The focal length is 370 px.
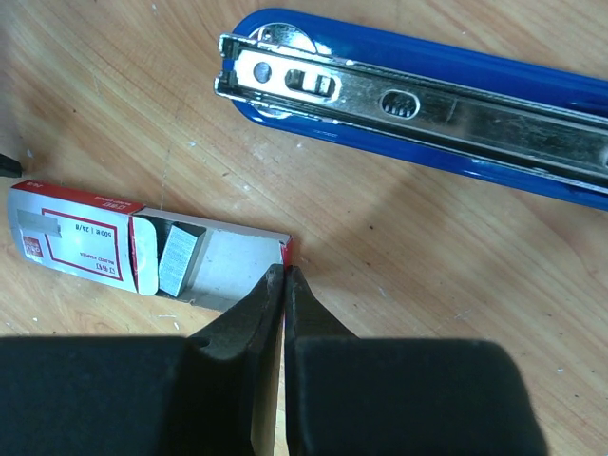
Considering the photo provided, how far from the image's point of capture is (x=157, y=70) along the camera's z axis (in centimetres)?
14.0

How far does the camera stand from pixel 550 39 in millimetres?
102

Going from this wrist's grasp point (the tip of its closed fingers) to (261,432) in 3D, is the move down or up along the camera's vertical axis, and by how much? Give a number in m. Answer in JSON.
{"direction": "down", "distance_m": 0.021}

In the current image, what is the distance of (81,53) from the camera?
5.77 inches

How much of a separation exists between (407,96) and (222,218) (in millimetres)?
90

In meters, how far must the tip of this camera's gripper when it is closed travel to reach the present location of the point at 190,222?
0.04

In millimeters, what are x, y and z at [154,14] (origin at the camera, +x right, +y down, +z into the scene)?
(-53, -76, 133)

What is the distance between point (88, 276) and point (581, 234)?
197 mm

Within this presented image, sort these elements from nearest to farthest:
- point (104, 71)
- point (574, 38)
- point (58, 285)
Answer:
point (574, 38) → point (104, 71) → point (58, 285)

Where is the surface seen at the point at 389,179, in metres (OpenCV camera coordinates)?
(0.030, -0.016, 0.128)

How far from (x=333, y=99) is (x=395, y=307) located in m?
0.09

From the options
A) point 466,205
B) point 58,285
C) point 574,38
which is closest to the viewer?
point 574,38

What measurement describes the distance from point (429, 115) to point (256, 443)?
0.09 metres

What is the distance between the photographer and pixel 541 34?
102mm

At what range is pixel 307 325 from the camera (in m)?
0.09

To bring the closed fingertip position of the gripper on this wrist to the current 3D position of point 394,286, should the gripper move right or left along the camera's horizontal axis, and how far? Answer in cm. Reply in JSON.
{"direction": "right", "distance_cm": 4.2}

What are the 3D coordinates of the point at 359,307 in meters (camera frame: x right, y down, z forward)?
(0.023, 0.033, 0.149)

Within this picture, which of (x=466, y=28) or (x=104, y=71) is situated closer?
(x=466, y=28)

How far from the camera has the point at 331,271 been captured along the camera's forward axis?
0.483ft

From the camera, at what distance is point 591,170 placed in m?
0.09

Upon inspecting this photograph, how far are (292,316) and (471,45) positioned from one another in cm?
9.4

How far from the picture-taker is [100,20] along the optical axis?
0.457 feet

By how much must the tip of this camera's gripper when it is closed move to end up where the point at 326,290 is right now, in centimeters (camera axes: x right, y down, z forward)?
(1.7, 0.7, 0.2)

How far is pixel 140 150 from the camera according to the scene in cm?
15.4

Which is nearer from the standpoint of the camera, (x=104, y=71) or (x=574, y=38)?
(x=574, y=38)

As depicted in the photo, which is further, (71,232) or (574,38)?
(71,232)
